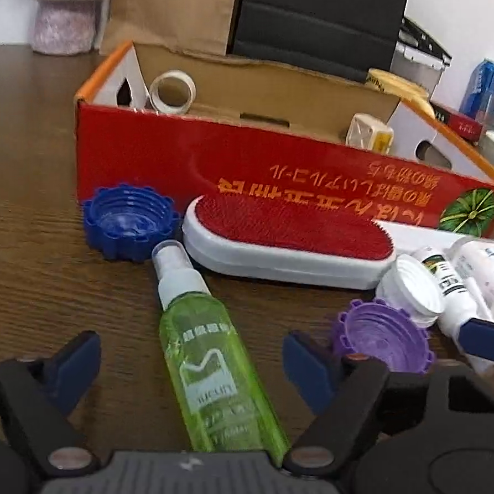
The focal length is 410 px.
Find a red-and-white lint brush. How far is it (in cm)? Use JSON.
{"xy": [286, 241], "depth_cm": 22.4}
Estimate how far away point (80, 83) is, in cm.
48.8
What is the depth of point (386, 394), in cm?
8.5
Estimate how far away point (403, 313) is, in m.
0.192
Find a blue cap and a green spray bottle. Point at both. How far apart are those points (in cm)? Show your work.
Blue cap: at (131, 222), depth ~ 22.9 cm
Green spray bottle: at (212, 360), depth ~ 13.8 cm
Offset in the image plane ~ 6.5 cm
Depth offset = 22.9 - 13.8 = 9.1 cm
Total distance = sqrt(offset in the image plane**2 + depth offset**2) = sqrt(6.5**2 + 9.1**2) = 11.2 cm
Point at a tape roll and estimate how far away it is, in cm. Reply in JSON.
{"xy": [173, 92], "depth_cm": 42.8}
